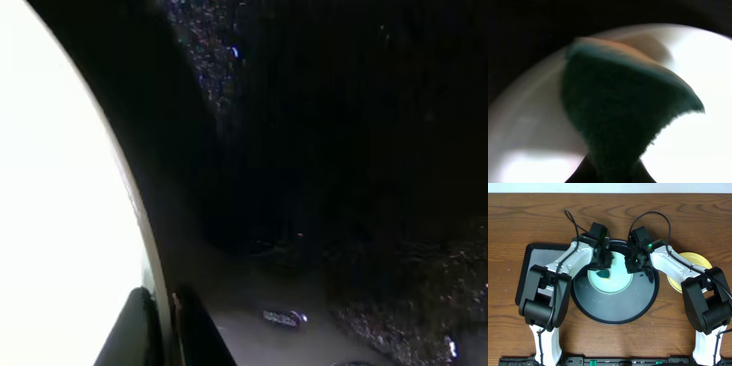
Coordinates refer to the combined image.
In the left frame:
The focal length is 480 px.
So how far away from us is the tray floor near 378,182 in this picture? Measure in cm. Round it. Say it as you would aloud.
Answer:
Nine centimetres
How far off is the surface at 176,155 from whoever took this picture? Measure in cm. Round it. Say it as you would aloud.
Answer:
Nine centimetres
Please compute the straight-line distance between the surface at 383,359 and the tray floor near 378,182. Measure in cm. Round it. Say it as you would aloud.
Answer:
Four centimetres
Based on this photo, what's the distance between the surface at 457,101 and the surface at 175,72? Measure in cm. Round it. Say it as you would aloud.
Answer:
Five centimetres
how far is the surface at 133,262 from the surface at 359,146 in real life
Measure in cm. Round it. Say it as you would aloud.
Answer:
Five centimetres
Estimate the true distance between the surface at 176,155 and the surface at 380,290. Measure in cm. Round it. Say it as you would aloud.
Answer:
Five centimetres
